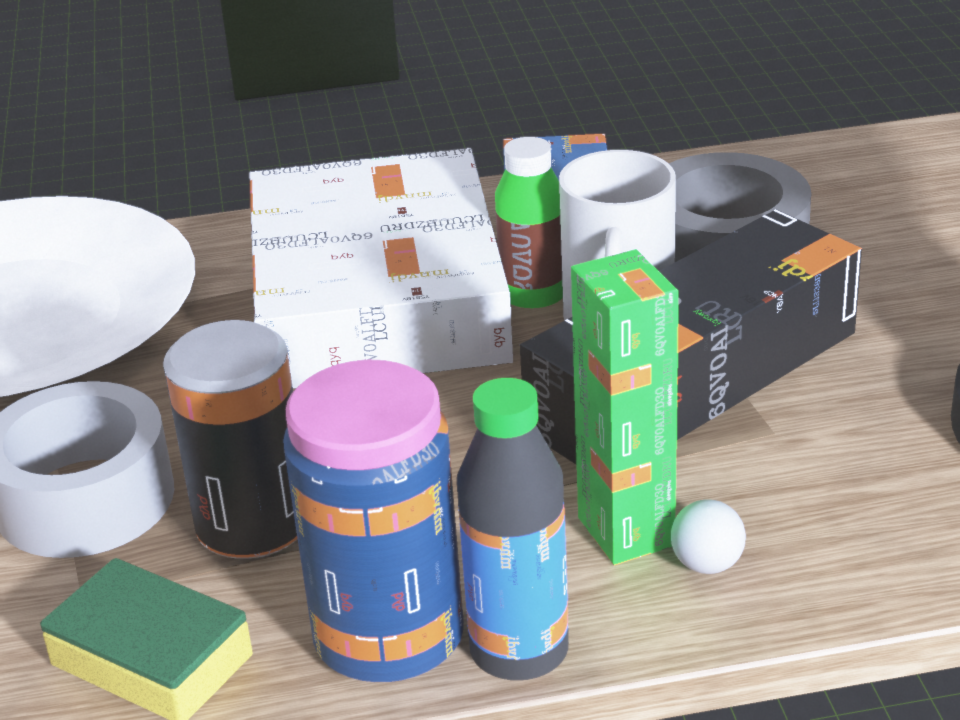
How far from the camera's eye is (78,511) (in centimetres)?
95.7

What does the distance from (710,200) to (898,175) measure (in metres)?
0.160

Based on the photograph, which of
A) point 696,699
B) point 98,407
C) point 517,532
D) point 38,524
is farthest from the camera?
point 98,407

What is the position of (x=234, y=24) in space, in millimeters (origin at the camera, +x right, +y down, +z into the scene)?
(-484, -661, 3397)

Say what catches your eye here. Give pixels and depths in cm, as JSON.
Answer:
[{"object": "can", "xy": [234, 435], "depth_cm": 91.1}, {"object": "ball", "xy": [708, 536], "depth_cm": 91.0}]

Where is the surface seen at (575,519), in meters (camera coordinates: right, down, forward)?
(0.054, 0.090, 0.978)

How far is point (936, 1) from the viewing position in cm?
370.6

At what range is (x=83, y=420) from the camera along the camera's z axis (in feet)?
3.384

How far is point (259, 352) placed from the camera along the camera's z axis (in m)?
0.915

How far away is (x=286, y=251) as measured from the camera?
44.64 inches

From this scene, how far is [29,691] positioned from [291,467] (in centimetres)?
19.8

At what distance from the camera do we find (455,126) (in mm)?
3342

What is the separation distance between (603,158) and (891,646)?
385 millimetres

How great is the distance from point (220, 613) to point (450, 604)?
0.391 feet

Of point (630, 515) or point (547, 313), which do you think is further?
point (547, 313)

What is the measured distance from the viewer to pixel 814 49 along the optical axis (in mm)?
3541

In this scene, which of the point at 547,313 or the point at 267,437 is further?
the point at 547,313

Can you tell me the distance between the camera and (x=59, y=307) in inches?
46.76
